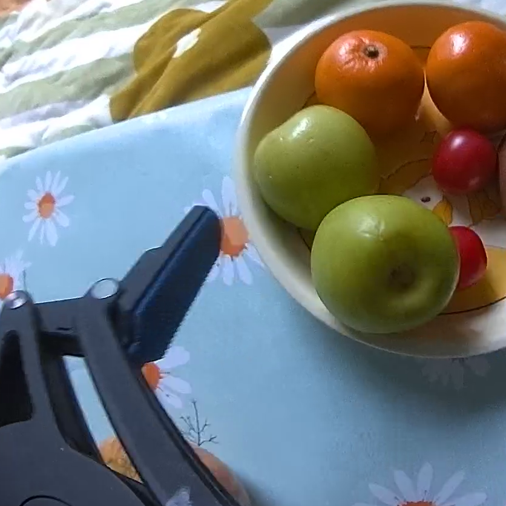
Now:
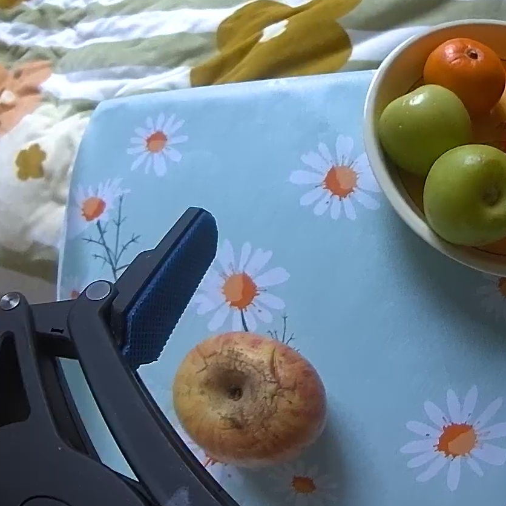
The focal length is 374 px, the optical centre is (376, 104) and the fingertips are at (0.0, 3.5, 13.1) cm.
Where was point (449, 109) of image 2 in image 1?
[335, 143]
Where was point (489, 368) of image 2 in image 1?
[442, 443]
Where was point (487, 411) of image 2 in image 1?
[447, 485]
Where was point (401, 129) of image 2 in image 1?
[272, 179]
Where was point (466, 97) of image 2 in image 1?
[366, 113]
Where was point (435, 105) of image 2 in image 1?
[312, 141]
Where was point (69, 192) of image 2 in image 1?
out of view
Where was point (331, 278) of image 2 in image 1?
[235, 357]
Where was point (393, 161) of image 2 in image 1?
[277, 214]
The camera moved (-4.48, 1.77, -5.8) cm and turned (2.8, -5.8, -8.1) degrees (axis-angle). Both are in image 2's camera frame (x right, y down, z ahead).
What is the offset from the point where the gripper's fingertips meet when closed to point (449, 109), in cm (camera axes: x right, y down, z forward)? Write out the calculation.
In image 1: (335, 143)
Lens distortion: small
With the camera's turn undone = (335, 143) rotated by (-2.8, 5.8, 8.1) degrees = (366, 158)
Disparity in x = 366 − 449 = -83 px
Pixels from centre = 366 − 376 = -10 px
Depth = (focal length × move right − pixels from centre × move ahead) / disparity = (374 × (-4.48) − (-10) × (-5.8)) / (-83) = (-1675.52 − 58) / (-83) = -1733.52 / (-83) = 20.9 cm
Right of the camera = (x − centre x) × depth / focal length = (449 − 376) × 20.9 / 374 = 4.1 cm
Down from the camera = (y − centre y) × depth / focal length = (109 − 104) × 20.9 / 374 = 0.3 cm
Offset = (right, down, depth) − fingertips = (4.1, 0.3, 20.9) − (0.0, 3.5, 13.1) = (4.1, -3.2, 7.8) cm
Would closing now pinch that exact spot? no
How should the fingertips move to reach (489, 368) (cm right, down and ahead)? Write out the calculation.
In image 1: (442, 443)
Lens distortion: too large to triangulate
Estimated depth ≈ 16.6 cm
Right of the camera ≈ 6.4 cm
Down from the camera ≈ 15.0 cm
Offset = (right, down, depth) − fingertips = (6.4, 15.0, 16.6) − (0.0, 3.5, 13.1) = (6.4, 11.5, 3.5) cm
Would closing now pinch that exact spot? no
